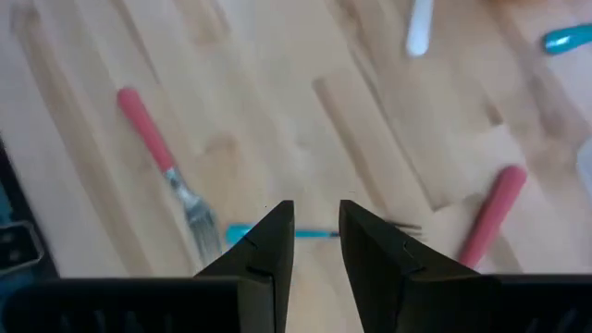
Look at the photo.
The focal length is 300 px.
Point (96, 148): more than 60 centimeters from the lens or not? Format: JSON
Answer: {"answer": false}
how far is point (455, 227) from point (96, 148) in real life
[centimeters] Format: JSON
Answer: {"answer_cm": 35.0}
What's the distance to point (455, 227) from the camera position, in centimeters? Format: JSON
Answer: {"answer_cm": 26.1}
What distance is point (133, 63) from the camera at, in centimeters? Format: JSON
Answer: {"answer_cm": 30.1}
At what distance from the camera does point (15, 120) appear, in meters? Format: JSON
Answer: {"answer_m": 0.317}
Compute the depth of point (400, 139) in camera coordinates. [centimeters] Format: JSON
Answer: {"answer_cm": 26.8}
